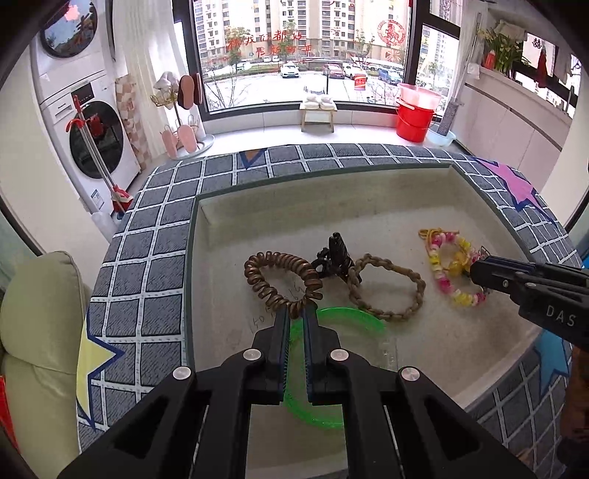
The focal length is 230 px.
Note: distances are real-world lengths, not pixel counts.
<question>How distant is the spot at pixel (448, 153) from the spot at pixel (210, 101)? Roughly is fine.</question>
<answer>Approximately 1853mm.</answer>
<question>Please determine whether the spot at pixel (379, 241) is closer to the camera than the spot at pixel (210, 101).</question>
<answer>Yes.</answer>
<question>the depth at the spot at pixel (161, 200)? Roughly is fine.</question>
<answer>Approximately 233mm.</answer>
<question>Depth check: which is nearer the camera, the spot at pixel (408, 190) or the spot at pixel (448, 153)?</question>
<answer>The spot at pixel (408, 190).</answer>
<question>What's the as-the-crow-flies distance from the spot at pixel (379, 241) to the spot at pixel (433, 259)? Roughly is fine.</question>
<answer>Approximately 50mm.</answer>
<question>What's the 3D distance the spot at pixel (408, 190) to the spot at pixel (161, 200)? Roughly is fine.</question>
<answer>Approximately 282mm.</answer>
